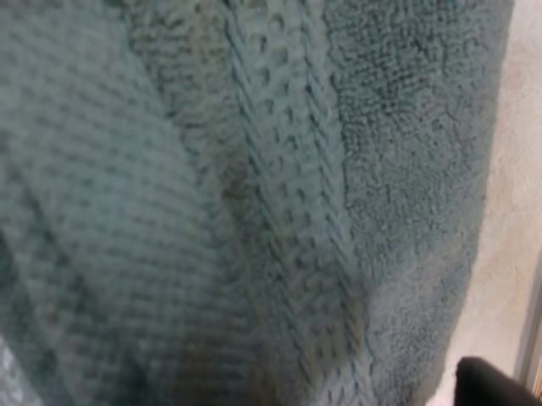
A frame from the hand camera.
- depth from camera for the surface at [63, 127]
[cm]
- approximately 8 cm
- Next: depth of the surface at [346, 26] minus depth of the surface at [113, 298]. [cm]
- approximately 2 cm
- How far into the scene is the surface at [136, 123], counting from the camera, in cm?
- approximately 8 cm
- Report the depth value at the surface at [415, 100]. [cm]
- approximately 12 cm
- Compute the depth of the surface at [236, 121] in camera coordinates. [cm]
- approximately 10 cm
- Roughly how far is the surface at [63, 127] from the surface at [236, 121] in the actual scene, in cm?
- approximately 3 cm
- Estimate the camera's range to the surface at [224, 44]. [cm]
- approximately 9 cm
